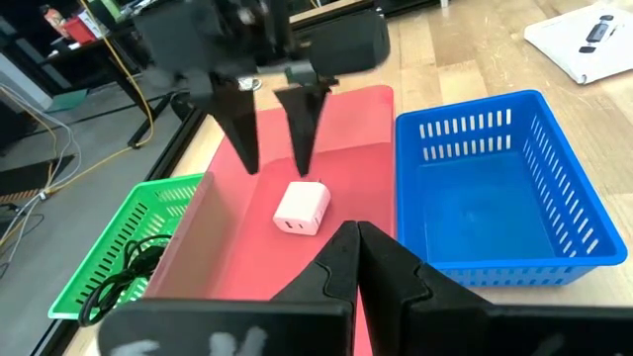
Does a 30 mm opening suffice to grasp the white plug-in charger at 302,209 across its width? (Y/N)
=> N
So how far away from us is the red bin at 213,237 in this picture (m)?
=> 0.313 m
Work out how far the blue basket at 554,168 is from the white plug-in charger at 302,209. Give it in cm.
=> 19.8 cm
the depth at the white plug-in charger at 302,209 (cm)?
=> 29.3 cm
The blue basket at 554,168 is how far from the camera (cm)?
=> 22.5 cm
